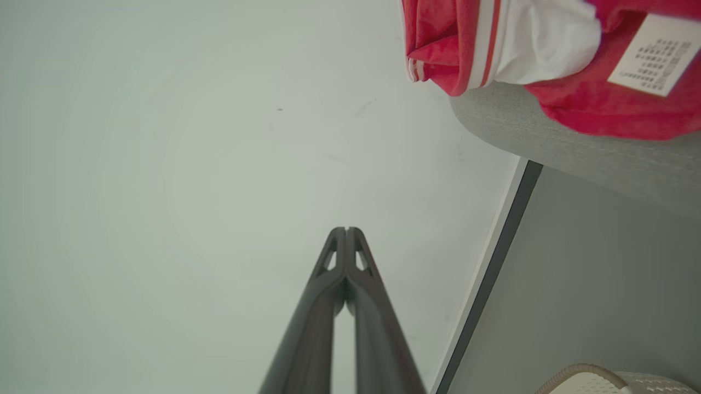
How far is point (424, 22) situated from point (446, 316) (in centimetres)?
75.6

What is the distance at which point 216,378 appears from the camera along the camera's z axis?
837 mm

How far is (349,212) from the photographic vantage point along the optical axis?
0.62 meters

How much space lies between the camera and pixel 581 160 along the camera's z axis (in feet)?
0.67

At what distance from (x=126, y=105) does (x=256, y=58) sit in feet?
0.90

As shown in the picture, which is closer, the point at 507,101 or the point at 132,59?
the point at 507,101

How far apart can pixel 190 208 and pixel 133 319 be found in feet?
1.34

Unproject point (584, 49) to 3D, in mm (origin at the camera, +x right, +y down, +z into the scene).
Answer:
(133, -94, 139)

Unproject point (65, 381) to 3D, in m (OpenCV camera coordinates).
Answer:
(-0.941, 0.551, 0.826)

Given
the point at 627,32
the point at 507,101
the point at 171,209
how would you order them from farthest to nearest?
the point at 171,209, the point at 507,101, the point at 627,32

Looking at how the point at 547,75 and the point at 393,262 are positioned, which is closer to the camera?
the point at 547,75

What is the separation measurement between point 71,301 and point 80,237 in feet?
0.74

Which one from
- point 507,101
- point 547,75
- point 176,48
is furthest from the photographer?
point 176,48

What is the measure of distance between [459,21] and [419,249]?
0.57 m

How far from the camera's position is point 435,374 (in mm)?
871

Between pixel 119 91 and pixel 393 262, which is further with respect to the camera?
pixel 393 262

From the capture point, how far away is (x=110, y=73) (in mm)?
476

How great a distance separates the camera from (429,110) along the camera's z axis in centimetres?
53.6

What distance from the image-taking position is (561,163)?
9.33 inches

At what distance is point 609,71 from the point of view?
5.50 inches

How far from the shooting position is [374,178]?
0.59m

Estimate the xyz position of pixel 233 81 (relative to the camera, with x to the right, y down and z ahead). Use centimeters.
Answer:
(-21.7, -25.9, 49.8)

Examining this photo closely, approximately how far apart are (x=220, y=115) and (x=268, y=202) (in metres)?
0.20
